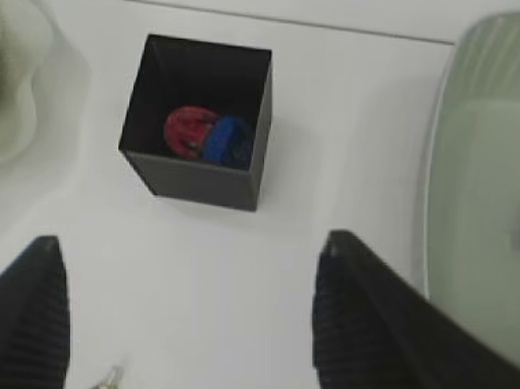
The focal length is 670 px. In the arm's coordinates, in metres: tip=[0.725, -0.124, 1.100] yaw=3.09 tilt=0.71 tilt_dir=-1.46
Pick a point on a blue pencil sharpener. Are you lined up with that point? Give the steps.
Blue pencil sharpener: pixel (211, 139)
Spot straight below the gripper: (247, 286)
Gap right in the picture ≈ -0.018 m
Gap up in the picture ≈ 0.089 m
Picture right, in the arm's axes = (cos(yaw), sin(yaw)) = (cos(3.09), sin(3.09)) = (-0.999, 0.052)
Picture up, in the arm's axes = (-sin(yaw), cos(yaw)) = (-0.052, -0.999)
Move = gap right × picture right + gap up × picture up = -0.018 × (-0.999, 0.052) + 0.089 × (-0.052, -0.999) = (0.013, -0.090) m
New position = tip + move = (0.725, -0.124) + (0.013, -0.090) = (0.738, -0.214) m
Distance to move = √(0.013² + (-0.090)²) = 0.091 m
Lined up (within 0.02 m)? 0.091 ≥ 0.02, so no
